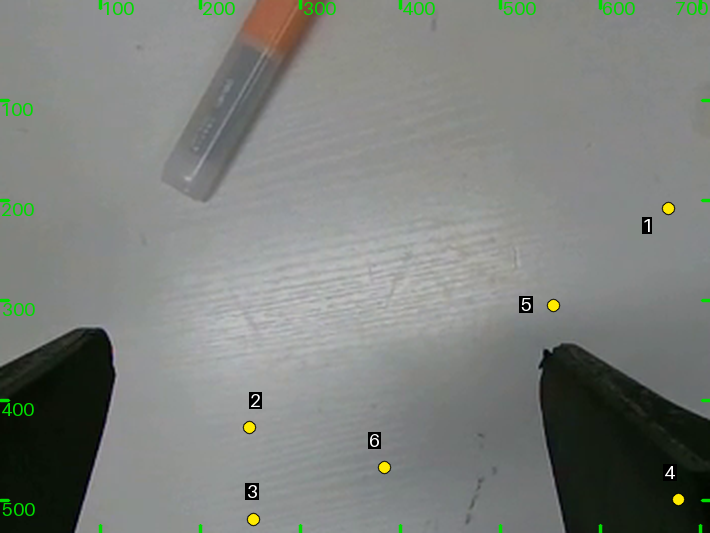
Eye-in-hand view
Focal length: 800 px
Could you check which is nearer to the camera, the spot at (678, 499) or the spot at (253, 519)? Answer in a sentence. In the comparison between the spot at (678, 499) and the spot at (253, 519), the closer to the camera is the spot at (678, 499).
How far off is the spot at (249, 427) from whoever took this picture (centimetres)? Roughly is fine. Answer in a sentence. The spot at (249, 427) appears at a camera distance of 36 cm.
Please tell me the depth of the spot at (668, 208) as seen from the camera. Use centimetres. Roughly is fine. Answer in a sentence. As far as I can tell, the spot at (668, 208) is 33 cm from the camera.
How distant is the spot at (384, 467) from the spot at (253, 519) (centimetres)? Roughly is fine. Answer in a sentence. The straight-line distance between the spot at (253, 519) and the spot at (384, 467) is 6 cm.
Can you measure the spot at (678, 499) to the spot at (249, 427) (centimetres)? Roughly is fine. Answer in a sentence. The distance from the spot at (678, 499) to the spot at (249, 427) is 29 cm.
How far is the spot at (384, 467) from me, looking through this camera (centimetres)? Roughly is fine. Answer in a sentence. The distance from the camera to the spot at (384, 467) is 35 cm.
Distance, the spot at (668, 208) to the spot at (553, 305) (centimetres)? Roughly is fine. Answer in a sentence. Measured point to point, the spot at (668, 208) and the spot at (553, 305) are 6 cm apart.
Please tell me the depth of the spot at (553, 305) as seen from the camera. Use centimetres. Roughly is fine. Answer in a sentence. The distance from the camera to the spot at (553, 305) is 34 cm.
